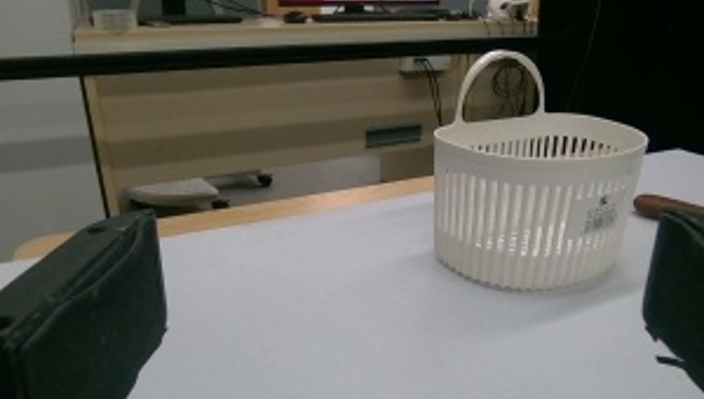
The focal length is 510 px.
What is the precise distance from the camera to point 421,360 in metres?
0.294

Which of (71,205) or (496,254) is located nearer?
(496,254)

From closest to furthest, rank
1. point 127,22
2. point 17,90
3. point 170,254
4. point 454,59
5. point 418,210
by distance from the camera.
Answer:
point 170,254 → point 418,210 → point 17,90 → point 127,22 → point 454,59

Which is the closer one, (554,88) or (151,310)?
(151,310)

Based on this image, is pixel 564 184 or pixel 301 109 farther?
pixel 301 109

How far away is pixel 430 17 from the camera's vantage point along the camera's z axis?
186.5 centimetres

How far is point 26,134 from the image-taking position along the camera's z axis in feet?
4.057

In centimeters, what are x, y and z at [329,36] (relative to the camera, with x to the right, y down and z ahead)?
(-6.5, -47.3, 147.7)

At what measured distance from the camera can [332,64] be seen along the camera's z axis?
153.6 cm

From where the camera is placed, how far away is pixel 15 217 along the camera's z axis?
4.179ft

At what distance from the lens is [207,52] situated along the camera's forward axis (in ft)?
3.578

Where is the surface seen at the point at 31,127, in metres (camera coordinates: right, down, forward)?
(-0.786, -0.176, 1.236)

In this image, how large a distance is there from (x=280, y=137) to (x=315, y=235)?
3.783 ft

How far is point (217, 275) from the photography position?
15.21 inches

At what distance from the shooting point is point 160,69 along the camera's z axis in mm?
1056

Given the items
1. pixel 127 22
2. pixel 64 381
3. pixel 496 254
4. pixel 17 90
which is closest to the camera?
pixel 64 381

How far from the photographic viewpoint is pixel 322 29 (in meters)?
1.467

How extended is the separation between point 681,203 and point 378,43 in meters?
0.906

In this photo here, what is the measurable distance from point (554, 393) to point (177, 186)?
6.117ft

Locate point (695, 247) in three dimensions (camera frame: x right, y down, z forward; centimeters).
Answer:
(5.2, 0.7, 7.7)

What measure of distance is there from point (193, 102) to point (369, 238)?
111.1cm

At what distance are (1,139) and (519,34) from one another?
5.019 feet

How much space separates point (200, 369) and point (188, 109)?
48.66 inches
